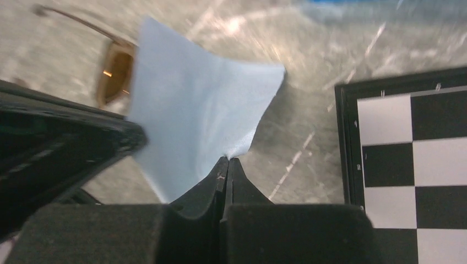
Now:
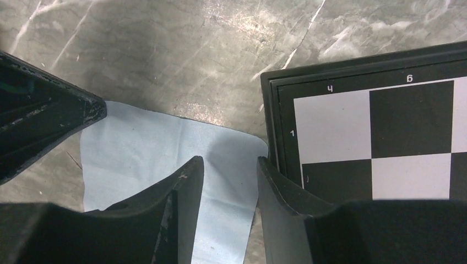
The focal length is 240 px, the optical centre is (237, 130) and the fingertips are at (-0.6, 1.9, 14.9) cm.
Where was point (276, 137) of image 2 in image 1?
[344, 128]
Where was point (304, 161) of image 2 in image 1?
[363, 144]
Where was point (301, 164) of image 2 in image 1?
[361, 146]
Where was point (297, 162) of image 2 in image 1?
[358, 145]
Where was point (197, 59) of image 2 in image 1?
[285, 75]
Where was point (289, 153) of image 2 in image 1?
[353, 138]
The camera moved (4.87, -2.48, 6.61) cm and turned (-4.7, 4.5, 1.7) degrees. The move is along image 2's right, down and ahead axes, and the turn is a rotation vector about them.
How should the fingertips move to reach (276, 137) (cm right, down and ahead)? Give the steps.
Same point in image 1: (344, 128)
Lens distortion: small
Corrected for the turn = (344, 128) rotated by (4.7, -4.5, -1.7) degrees = (322, 106)
Parallax in x = 322 - 276 = 46 px
Pixels from centre = 322 - 237 = 85 px
Depth = (focal length * move right - pixels from centre * move ahead) / parallax = (240 * 4.87 - 85 * 6.61) / 46 = (1168.8 - 561.85) / 46 = 606.95 / 46 = 13.2 cm
Right of the camera = (x - centre x) * depth / focal length = (276 - 237) * 13.2 / 240 = 2.1 cm
Down from the camera = (y - centre y) * depth / focal length = (137 - 130) * 13.2 / 240 = 0.4 cm
From the fingertips = (right, down, depth) - fingertips = (2.1, 0.4, 13.2) - (-0.6, 1.9, 14.9) = (2.7, -1.5, -1.7) cm
Would the fingertips close on that exact spot? no
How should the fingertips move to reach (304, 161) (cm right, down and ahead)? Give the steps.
Same point in image 1: (363, 144)
Lens distortion: small
Corrected for the turn = (363, 144) rotated by (4.7, -4.5, -1.7) degrees = (340, 121)
Parallax in y = 121 - 161 = -40 px
Pixels from centre = 121 - 130 = -9 px
Depth = (focal length * move down - pixels from centre * move ahead) / parallax = (240 * (-2.48) - (-9) * 6.61) / (-40) = (-595.2 - (-59.49)) / (-40) = -535.71 / (-40) = 13.4 cm
Right of the camera = (x - centre x) * depth / focal length = (304 - 237) * 13.4 / 240 = 3.7 cm
Down from the camera = (y - centre y) * depth / focal length = (161 - 130) * 13.4 / 240 = 1.7 cm
From the fingertips = (right, down, depth) - fingertips = (3.7, 1.7, 13.4) - (-0.6, 1.9, 14.9) = (4.3, -0.2, -1.5) cm
Would the fingertips close on that exact spot? maybe
